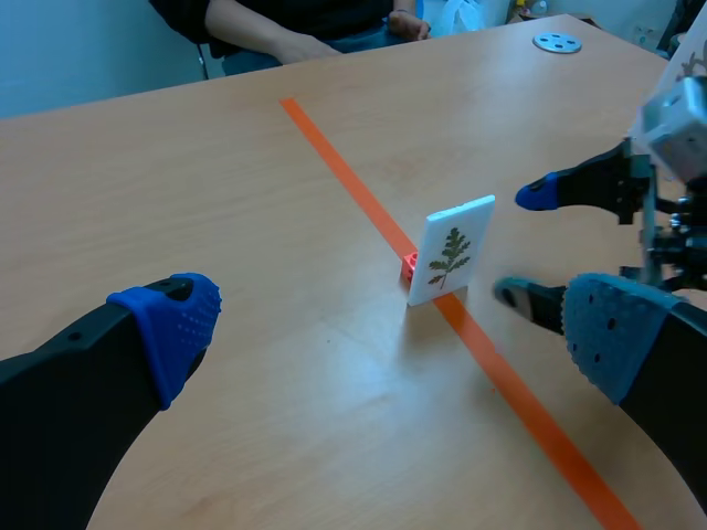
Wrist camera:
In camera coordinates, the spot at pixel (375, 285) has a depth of 35.3 cm.
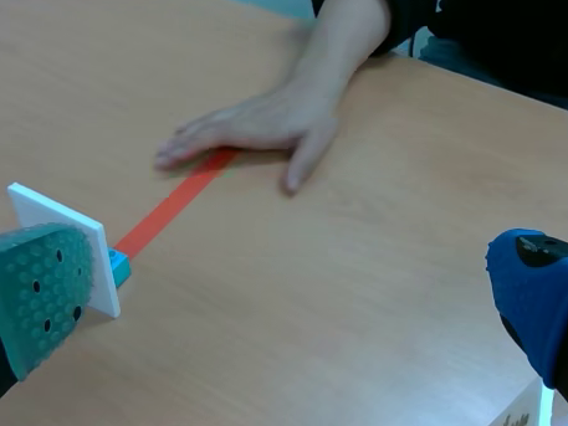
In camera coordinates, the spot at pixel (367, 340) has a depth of 34.3 cm.
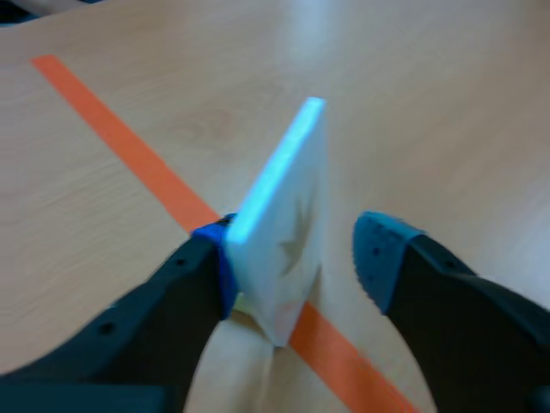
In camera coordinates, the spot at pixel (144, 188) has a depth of 20.3 cm.
